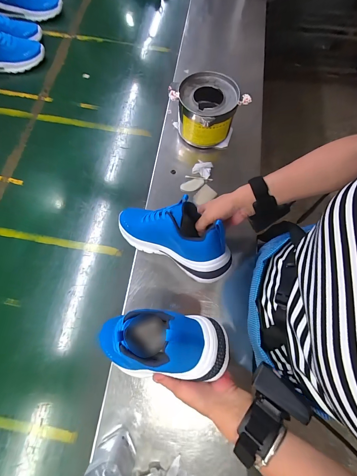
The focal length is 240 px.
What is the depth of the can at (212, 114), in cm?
61.8
